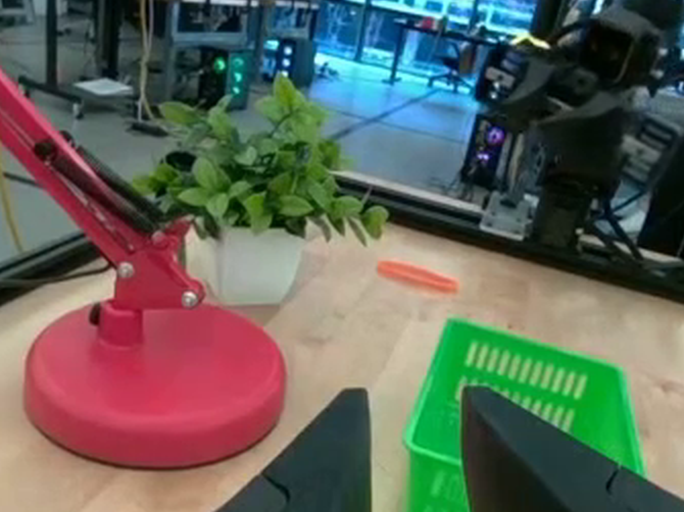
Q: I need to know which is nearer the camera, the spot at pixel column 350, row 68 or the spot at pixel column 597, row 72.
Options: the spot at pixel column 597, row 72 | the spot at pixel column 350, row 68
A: the spot at pixel column 597, row 72
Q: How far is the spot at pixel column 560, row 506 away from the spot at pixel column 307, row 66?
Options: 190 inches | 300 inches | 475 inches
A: 190 inches
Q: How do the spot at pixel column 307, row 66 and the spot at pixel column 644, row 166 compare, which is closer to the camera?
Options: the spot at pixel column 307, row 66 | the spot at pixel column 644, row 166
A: the spot at pixel column 644, row 166
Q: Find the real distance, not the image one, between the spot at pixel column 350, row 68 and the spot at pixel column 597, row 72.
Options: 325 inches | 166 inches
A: 166 inches
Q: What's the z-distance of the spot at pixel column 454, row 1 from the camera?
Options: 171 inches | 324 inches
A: 171 inches
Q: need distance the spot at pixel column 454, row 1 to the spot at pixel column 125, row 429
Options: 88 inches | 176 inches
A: 176 inches
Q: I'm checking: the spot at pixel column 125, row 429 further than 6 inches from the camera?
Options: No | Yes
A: Yes
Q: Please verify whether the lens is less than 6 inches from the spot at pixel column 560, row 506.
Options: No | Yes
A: Yes
